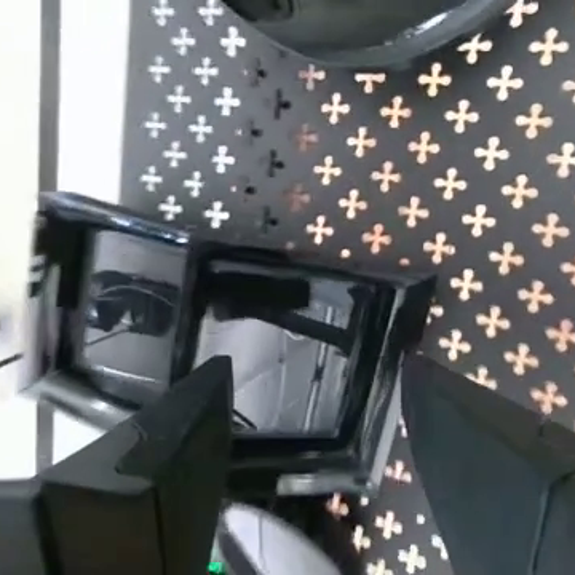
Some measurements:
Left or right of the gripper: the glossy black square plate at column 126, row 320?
My answer: left.
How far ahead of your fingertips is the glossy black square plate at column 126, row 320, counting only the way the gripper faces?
Roughly 0.038 m ahead of the tips.
